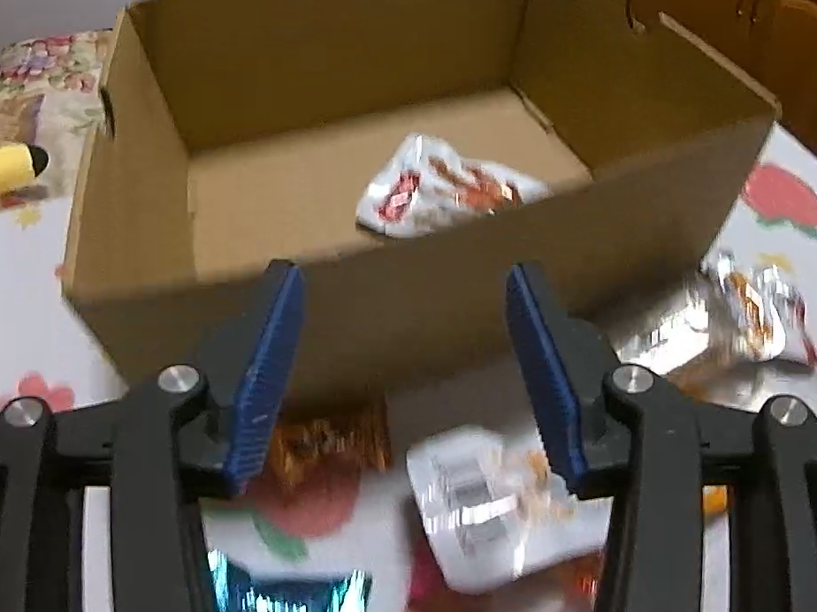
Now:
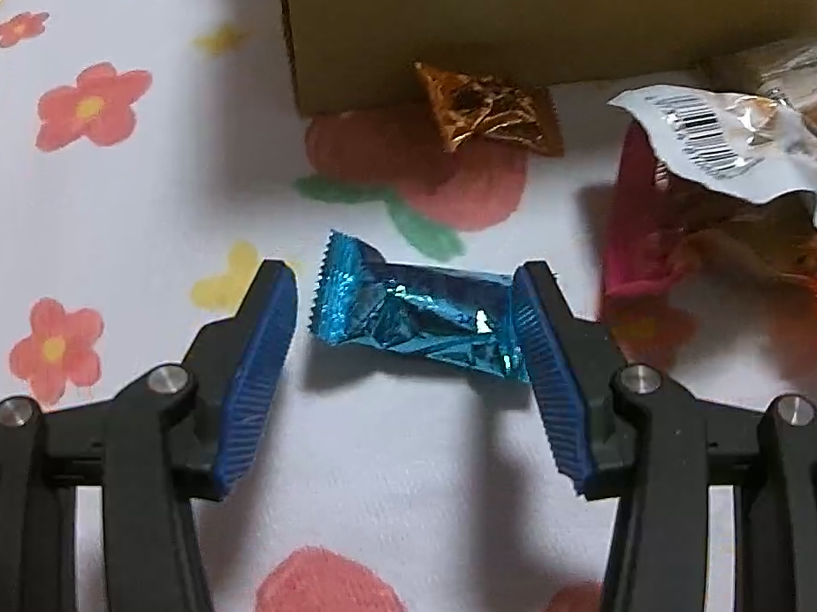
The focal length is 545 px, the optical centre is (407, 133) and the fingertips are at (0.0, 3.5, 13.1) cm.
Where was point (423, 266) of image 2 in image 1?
[274, 577]
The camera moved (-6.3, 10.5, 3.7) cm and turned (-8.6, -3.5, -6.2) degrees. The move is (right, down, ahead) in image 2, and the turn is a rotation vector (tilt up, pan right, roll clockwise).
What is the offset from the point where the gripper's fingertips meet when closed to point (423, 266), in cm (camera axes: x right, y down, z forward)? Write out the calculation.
In image 1: (274, 577)
Lens distortion: too large to triangulate
Depth by eye ≈ 13.9 cm
Right of the camera = (x − centre x) × depth ÷ focal length = (423 − 407) × 13.9 ÷ 545 = 0.4 cm
Down from the camera = (y − centre y) × depth ÷ focal length = (266 − 133) × 13.9 ÷ 545 = 3.4 cm
From the fingertips = (right, down, depth) − fingertips = (0.4, 3.4, 13.9) − (0.0, 3.5, 13.1) = (0.4, -0.1, 0.8) cm
Between the fingers? maybe
